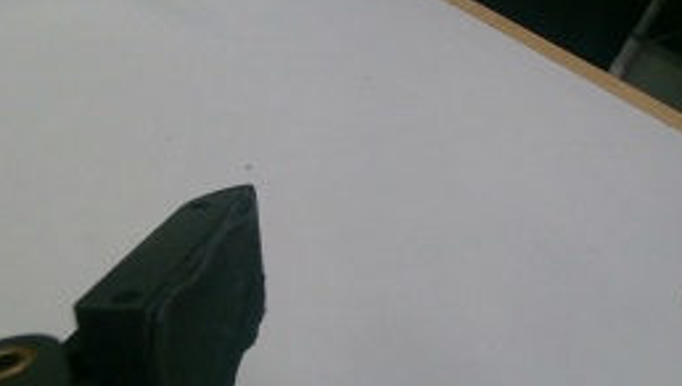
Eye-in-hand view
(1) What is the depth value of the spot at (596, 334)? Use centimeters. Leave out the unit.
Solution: 22.3
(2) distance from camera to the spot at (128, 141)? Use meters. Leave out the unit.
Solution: 0.248
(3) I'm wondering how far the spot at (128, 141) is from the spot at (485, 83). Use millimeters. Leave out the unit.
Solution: 227
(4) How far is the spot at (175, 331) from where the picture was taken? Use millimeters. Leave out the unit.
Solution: 69
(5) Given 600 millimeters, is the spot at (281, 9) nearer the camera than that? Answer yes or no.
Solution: Yes
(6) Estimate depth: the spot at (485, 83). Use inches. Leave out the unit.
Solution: 14.7
